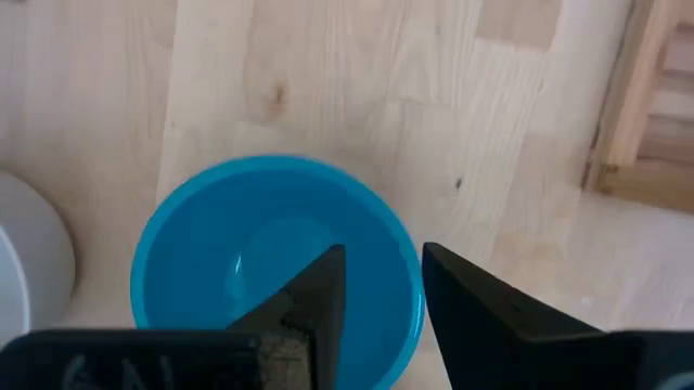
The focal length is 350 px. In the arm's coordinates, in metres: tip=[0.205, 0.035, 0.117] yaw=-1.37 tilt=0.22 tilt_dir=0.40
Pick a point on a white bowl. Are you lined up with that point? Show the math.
White bowl: pixel (37, 255)
Spot straight below the gripper: (376, 216)
Offset right in the image: about -0.194 m
Offset up in the image: about -0.028 m
Image right, in the arm's axes = (cos(yaw), sin(yaw)) = (cos(-1.37), sin(-1.37)) = (0.199, -0.980)
Image up, in the arm's axes = (-sin(yaw), cos(yaw)) = (0.980, 0.199)
Move = offset right * image right + offset up * image up = -0.194 * (0.199, -0.980) + (-0.028) * (0.980, 0.199) = (-0.066, 0.185) m
Target = tip + move = (0.205, 0.035) + (-0.066, 0.185) = (0.139, 0.220) m
Length of the move = sqrt((-0.066)^2 + 0.185^2) = 0.196 m
Lined up (within 0.02 m)? 0.196 >= 0.02, so no
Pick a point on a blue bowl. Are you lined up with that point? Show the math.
Blue bowl: pixel (249, 221)
Spot straight below the gripper: (376, 216)
Offset right in the image: about -0.080 m
Offset up in the image: about -0.014 m
Image right, in the arm's axes = (cos(yaw), sin(yaw)) = (cos(-1.37), sin(-1.37)) = (0.199, -0.980)
Image up, in the arm's axes = (-sin(yaw), cos(yaw)) = (0.980, 0.199)
Move = offset right * image right + offset up * image up = -0.080 * (0.199, -0.980) + (-0.014) * (0.980, 0.199) = (-0.030, 0.076) m
Target = tip + move = (0.205, 0.035) + (-0.030, 0.076) = (0.175, 0.111) m
Length of the move = sqrt((-0.030)^2 + 0.076^2) = 0.082 m
Lined up (within 0.02 m)? 0.082 >= 0.02, so no
